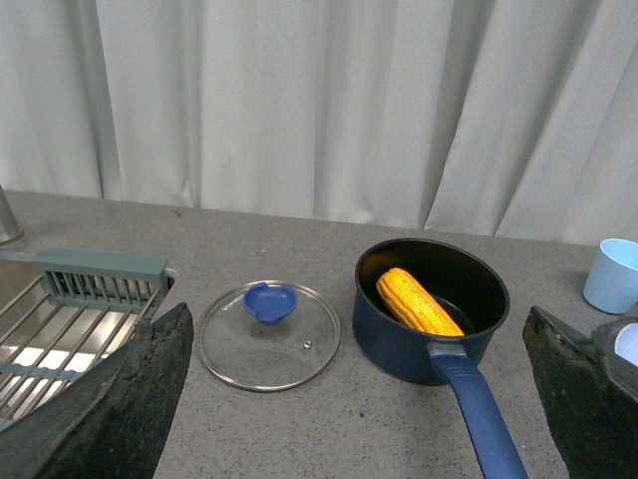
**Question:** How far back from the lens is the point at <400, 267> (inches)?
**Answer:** Its depth is about 20.7in.

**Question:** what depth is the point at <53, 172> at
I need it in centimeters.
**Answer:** About 71.4cm from the camera.

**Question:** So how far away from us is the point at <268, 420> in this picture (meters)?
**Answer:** Roughly 0.385m from the viewpoint.

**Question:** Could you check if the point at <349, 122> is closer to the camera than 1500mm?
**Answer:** Yes

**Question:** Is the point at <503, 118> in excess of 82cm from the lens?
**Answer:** No

